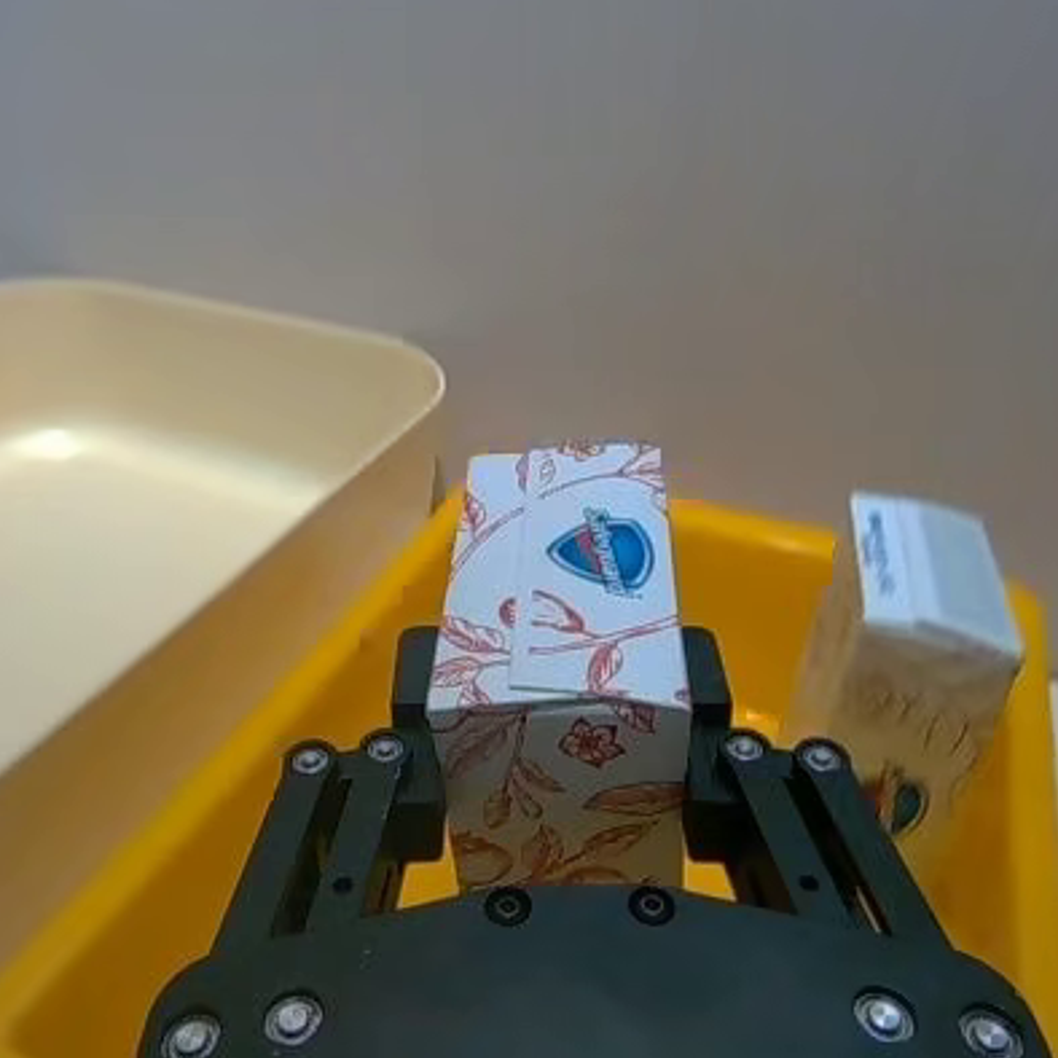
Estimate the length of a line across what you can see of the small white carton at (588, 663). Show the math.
Actual size ≈ 3.5 cm
Opposite edges: (435, 665), (682, 662)
Size in the image = √((682 − 435)² + (665 − 662)²) = 247 px
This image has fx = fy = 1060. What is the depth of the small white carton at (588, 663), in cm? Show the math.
Depth = focal length × actual size ÷ size in the image = 1060 × 3.5 ÷ 247 = 15.0 cm
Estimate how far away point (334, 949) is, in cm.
11.4
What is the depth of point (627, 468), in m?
0.17
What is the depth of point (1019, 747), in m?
0.25
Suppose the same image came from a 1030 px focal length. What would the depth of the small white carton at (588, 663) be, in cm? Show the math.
Depth = focal length × actual size ÷ size in the image = 1030 × 3.5 ÷ 247 = 14.6 cm
